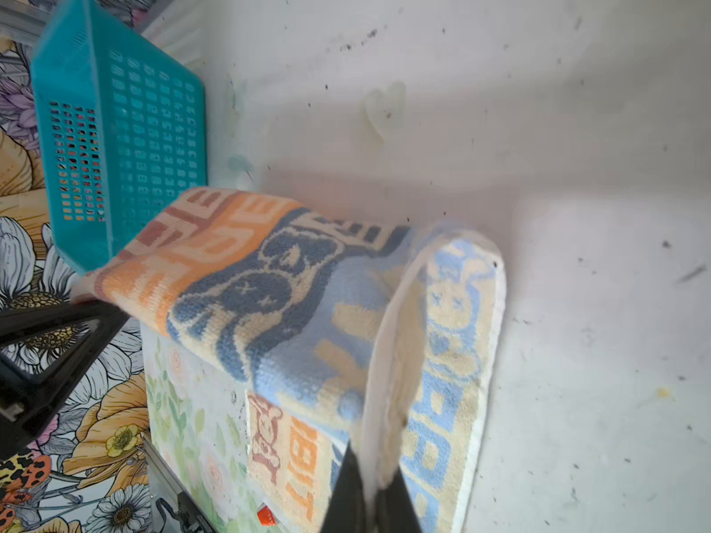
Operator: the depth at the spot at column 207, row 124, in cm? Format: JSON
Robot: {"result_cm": 36.5}
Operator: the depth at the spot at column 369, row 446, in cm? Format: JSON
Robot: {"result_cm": 7.8}
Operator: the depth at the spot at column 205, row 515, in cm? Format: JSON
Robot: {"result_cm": 49.7}
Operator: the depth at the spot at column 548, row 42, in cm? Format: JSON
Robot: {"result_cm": 14.5}
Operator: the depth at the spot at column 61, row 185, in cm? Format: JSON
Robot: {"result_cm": 50.4}
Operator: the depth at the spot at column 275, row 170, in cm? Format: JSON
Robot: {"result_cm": 29.1}
